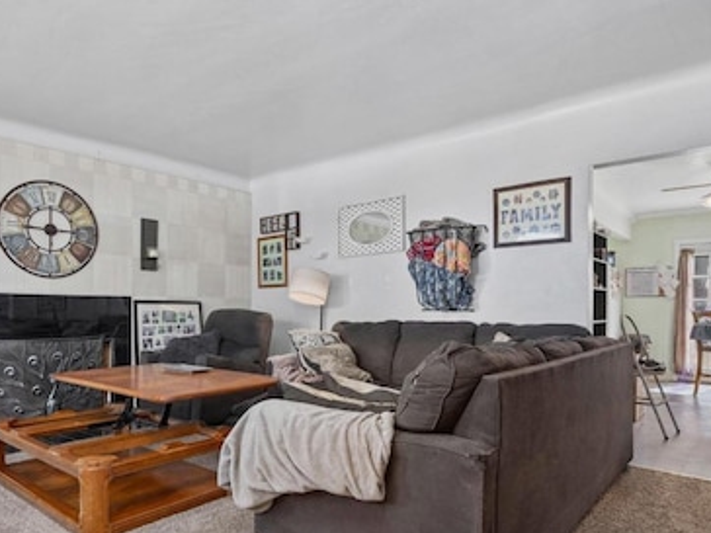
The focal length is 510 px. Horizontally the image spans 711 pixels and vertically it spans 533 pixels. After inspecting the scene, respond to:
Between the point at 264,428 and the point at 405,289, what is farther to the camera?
the point at 405,289

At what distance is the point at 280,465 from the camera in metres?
1.77

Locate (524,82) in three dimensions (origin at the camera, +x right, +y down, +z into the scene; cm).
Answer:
(106, -114, 345)

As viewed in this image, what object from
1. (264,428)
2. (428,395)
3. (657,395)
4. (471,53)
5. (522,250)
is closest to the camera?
(428,395)

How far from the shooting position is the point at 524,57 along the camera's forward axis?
3115 mm

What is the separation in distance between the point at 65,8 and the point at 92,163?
2180 mm

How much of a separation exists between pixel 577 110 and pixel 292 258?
292 centimetres

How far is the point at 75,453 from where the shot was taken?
7.80 ft

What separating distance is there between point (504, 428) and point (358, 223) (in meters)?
3.56

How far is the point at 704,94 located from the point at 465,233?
1684mm

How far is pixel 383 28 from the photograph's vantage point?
277cm

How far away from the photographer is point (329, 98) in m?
3.67

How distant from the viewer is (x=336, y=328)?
4463 millimetres

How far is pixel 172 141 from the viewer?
4517 mm

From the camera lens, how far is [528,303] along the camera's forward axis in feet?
12.7

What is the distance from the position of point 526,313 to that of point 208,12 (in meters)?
2.86

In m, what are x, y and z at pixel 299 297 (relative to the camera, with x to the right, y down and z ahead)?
(-0.53, 0.32, 4.80)

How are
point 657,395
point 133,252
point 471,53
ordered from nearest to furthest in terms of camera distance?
point 471,53 < point 133,252 < point 657,395

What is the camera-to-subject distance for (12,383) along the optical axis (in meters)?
3.70

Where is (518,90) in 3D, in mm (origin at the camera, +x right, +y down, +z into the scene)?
(1062, -1133, 3571)

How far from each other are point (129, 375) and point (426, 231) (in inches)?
101

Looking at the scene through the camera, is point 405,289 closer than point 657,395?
Yes

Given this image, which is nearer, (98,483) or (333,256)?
(98,483)
